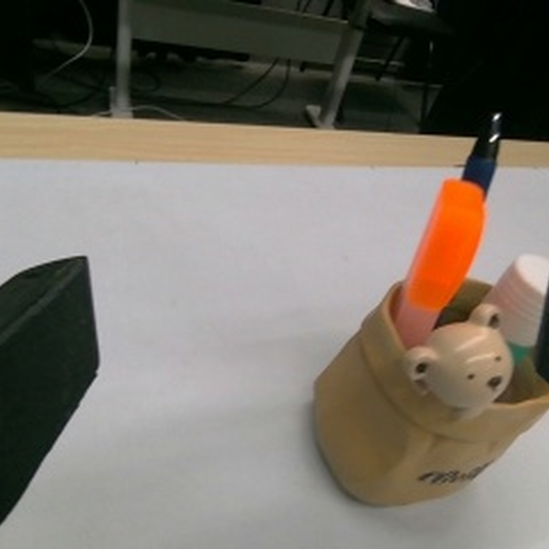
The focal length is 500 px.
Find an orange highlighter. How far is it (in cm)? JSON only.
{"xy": [438, 259], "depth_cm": 16.1}
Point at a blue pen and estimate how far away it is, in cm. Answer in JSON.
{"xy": [483, 161], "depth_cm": 17.7}
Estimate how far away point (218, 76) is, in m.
1.964
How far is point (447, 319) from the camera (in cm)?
22.8
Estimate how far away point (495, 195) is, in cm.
44.9
